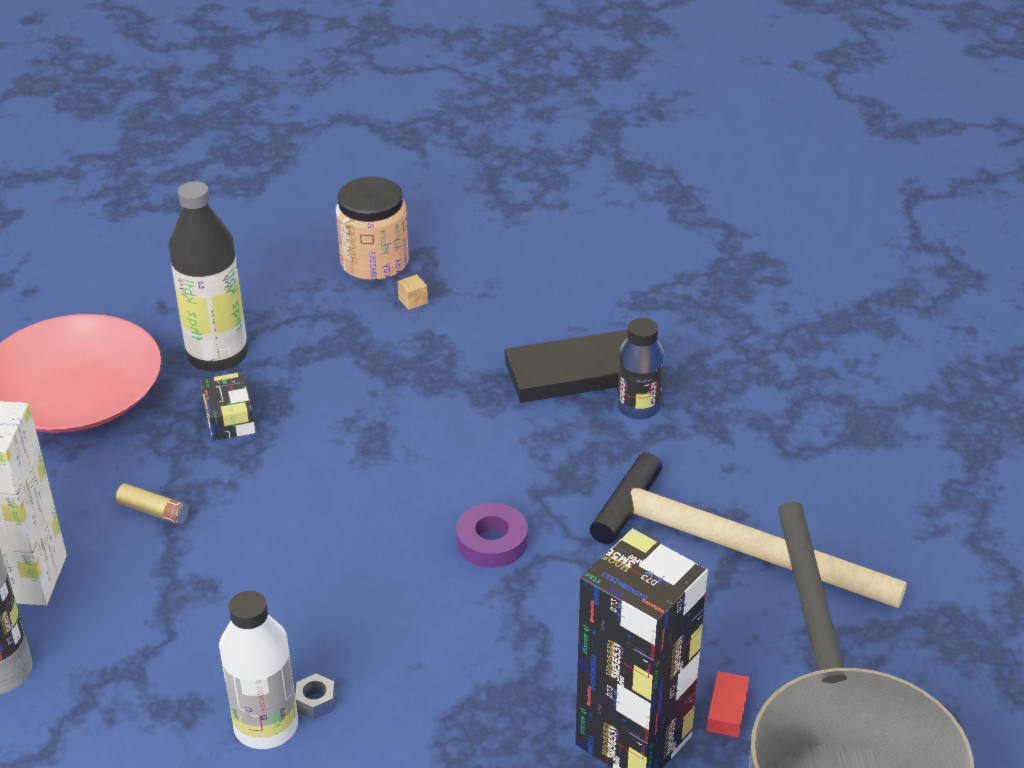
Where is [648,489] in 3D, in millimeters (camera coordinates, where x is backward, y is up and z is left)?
(-1668, -103, -133)

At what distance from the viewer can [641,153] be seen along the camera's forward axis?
7.045 feet

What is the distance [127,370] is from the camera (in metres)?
1.815

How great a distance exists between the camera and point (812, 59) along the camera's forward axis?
2.324m

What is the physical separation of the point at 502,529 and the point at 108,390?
463 millimetres

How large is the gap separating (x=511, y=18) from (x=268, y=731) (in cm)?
128.9

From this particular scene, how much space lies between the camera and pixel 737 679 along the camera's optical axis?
147.8cm

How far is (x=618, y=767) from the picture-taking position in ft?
4.658

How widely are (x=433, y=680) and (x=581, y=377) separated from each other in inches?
16.26

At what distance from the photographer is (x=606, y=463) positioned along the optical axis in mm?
1712

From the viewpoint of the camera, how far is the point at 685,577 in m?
1.313

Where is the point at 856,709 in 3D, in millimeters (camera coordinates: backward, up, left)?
(-1411, -268, -284)

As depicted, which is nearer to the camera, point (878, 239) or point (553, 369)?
point (553, 369)

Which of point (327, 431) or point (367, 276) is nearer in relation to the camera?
point (327, 431)

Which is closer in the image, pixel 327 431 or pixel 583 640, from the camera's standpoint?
pixel 583 640

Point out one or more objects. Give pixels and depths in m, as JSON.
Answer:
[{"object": "bottle", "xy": [207, 284], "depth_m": 1.752}]

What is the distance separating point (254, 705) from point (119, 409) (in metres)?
0.470

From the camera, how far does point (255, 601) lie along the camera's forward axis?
4.501ft
